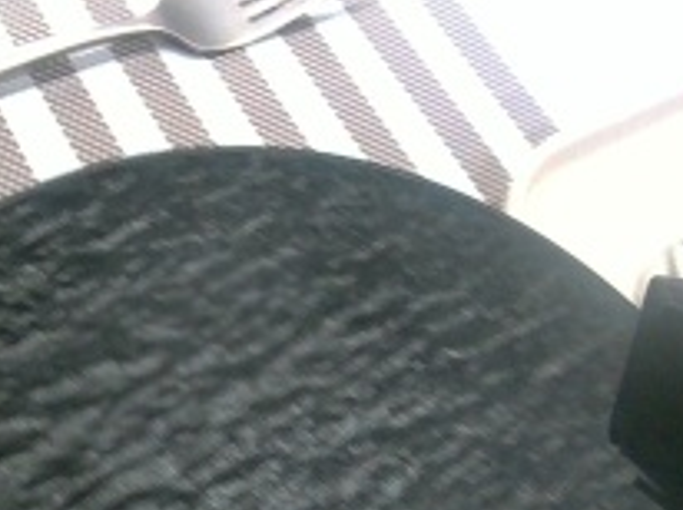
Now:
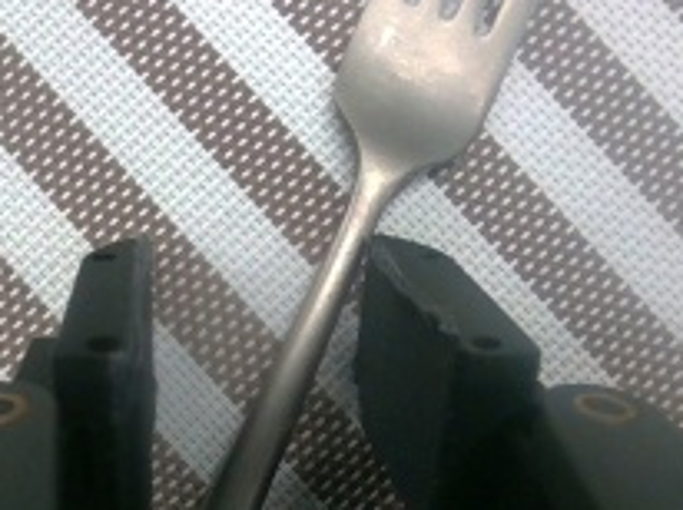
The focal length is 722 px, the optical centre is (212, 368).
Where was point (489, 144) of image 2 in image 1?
[247, 65]
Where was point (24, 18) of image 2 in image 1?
out of view
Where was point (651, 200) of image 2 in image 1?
[331, 114]
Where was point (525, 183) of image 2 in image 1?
[262, 87]
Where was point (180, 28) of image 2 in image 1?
out of view
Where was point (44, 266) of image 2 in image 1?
out of view
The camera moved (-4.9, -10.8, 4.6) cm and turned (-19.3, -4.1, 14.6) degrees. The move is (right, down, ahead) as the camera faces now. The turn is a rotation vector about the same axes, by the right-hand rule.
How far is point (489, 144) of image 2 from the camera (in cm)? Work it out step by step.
In image 1: (247, 65)
Lens distortion: small
Corrected for the turn = (247, 65) rotated by (19.3, 4.1, -14.6) degrees = (181, -288)
Parallax in y = -288 - 144 = -432 px
Pixels from centre = -288 - 368 = -656 px
Depth = (focal length * move down - pixels from centre * move ahead) / parallax = (722 * (-10.8) - (-656) * 4.6) / (-432) = (-7797.6 - (-3017.6)) / (-432) = -4780 / (-432) = 11.1 cm
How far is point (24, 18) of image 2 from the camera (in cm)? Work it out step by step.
In image 1: out of view, so can't triangulate
Depth ≈ 10.9 cm
